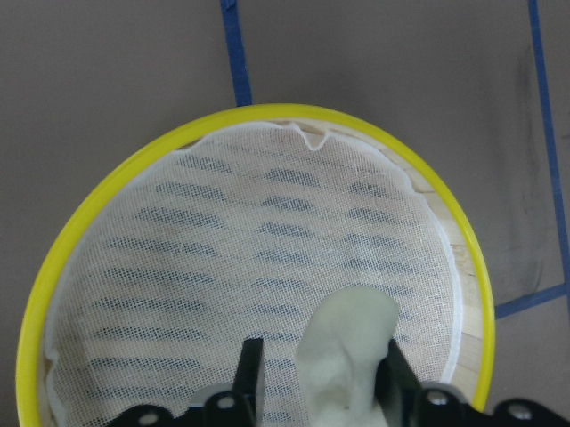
1. Which object lies further away from the lens, the spot at pixel (77,82) or the spot at pixel (61,289)?
spot at pixel (77,82)
2. How much distance separates the camera from the spot at pixel (384,127) in millimeters? Roughly is fine.
268
3. At what distance from the camera does the spot at pixel (358,175) appear in millimeters? Roughly is fine.
229
4. Depth to the spot at pixel (23,270), please. Give it in millimeters. Roughly is fine.
198
5. what is distance of the spot at pixel (326,229) to the camera
Give it in millimeters. Roughly is fine.
231
6. the camera and the spot at pixel (347,370) less than 100 mm apart?
Nope.
7. Estimate the real-world distance between the spot at pixel (384,127) and the spot at pixel (326,229). Give it in millimeters. Roughly is fine.
85
